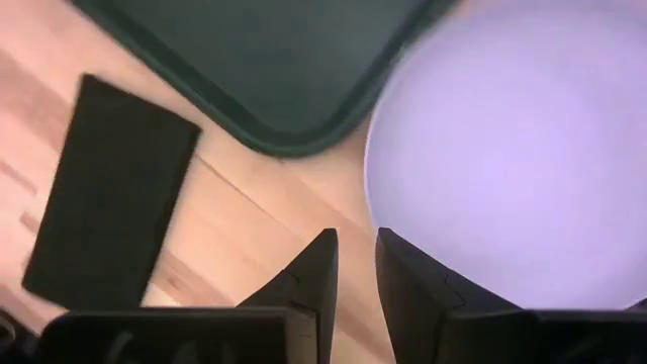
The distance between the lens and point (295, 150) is 27 centimeters.
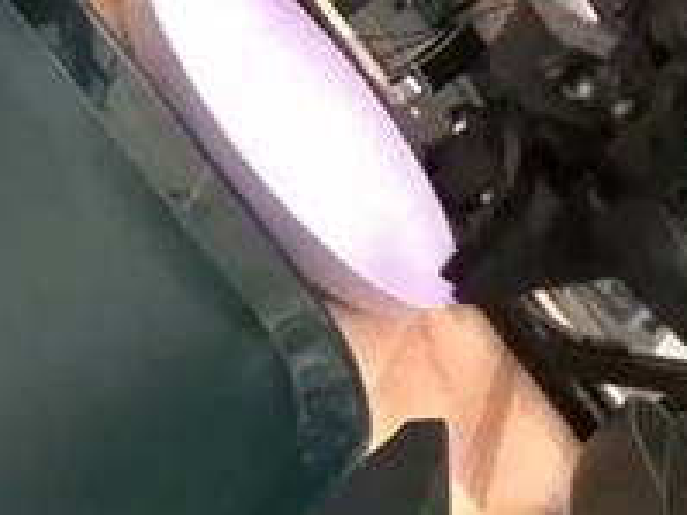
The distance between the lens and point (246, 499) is 40 centimeters.
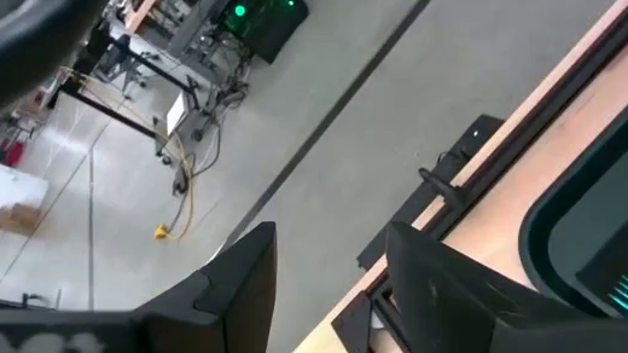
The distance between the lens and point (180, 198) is 279 centimeters.
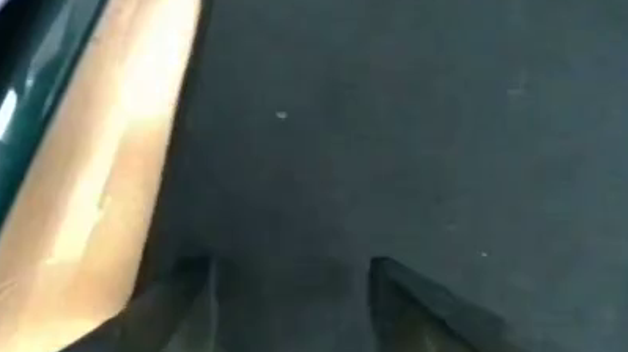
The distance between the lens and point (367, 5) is 11 centimeters.
